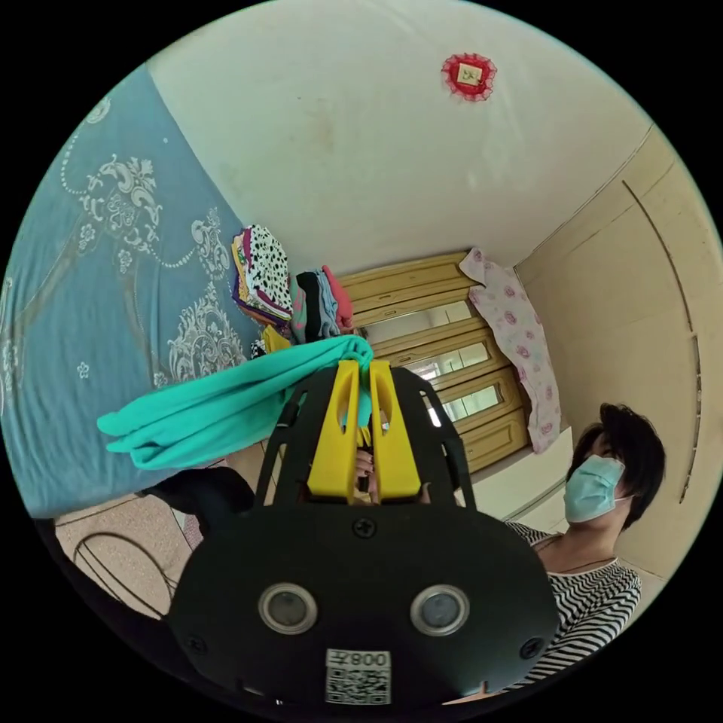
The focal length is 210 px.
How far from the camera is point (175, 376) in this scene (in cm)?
50.4

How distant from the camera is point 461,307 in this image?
2377 millimetres

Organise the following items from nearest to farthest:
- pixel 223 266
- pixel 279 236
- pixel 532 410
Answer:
pixel 223 266 < pixel 279 236 < pixel 532 410

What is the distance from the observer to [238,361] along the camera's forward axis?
0.93 metres

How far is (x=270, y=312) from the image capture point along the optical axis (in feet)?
4.12

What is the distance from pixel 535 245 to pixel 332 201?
3470mm

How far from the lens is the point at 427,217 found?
1.73 m

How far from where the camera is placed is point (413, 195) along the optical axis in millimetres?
1428

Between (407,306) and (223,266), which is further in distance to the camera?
(407,306)

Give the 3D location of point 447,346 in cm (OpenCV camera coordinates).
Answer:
(96.3, -25.4, 234.3)

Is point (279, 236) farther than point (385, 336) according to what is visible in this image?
No

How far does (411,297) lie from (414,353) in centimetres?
65.2

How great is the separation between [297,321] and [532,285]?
414.4cm

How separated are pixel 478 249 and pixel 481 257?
0.14 meters

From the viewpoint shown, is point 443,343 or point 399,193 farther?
point 443,343

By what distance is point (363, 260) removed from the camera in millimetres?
2262

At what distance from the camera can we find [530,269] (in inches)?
117.33

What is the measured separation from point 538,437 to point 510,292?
2.01 meters

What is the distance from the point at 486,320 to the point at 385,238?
4.957 feet

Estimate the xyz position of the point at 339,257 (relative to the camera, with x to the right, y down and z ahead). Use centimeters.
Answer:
(-27.4, -119.2, 209.7)

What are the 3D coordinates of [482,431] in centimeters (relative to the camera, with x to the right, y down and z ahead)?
(145.8, 77.3, 232.5)

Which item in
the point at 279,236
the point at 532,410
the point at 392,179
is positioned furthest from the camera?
the point at 532,410

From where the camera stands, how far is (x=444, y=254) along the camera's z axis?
2.45 m
